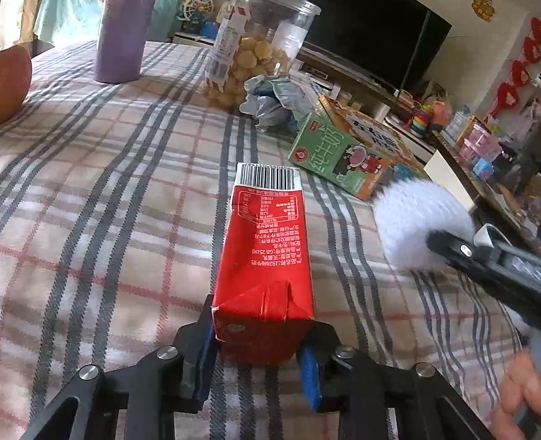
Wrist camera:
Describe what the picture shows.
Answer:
A gripper's dark fingers reach toward a shiny red packet on a table with a striped, checked cloth, with a jar, a green box and other items further back.
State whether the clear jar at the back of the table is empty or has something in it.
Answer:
The jar has light brown pieces in it.
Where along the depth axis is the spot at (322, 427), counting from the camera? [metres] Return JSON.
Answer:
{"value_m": 0.097}
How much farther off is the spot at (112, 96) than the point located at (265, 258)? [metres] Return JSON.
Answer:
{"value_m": 0.133}
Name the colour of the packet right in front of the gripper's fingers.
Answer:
Red, with a white barcode label
